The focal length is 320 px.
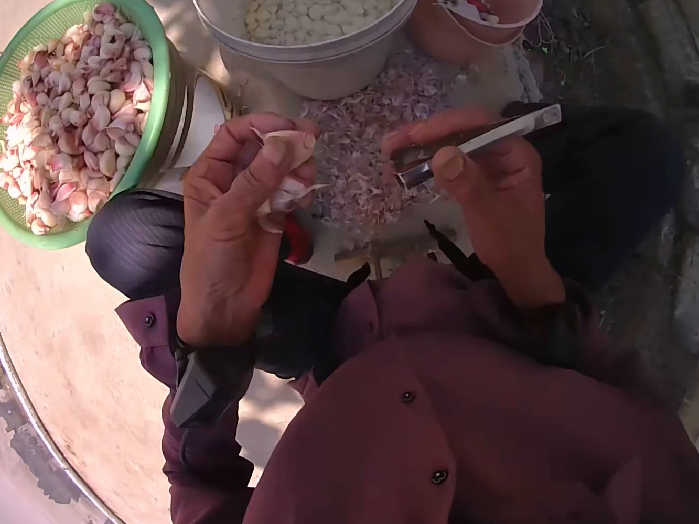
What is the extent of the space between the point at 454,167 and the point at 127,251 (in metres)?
0.266

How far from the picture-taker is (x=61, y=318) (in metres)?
0.828

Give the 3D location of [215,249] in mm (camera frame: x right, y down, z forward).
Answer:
(-74, -7, 167)

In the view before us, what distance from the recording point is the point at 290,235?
62.9 centimetres

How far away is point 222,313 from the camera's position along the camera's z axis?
195mm

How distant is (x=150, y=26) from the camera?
0.246 m

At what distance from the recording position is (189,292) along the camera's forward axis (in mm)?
184

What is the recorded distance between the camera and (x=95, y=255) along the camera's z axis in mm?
235

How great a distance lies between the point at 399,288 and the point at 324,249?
0.382 meters

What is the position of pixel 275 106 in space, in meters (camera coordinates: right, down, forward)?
(-0.158, -0.346, 0.643)

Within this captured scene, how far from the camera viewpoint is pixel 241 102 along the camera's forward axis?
0.629m

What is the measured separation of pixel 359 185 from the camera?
649mm

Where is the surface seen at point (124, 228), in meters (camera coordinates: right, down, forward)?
(-0.200, -0.028, 0.237)

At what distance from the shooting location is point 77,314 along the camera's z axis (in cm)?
82.2
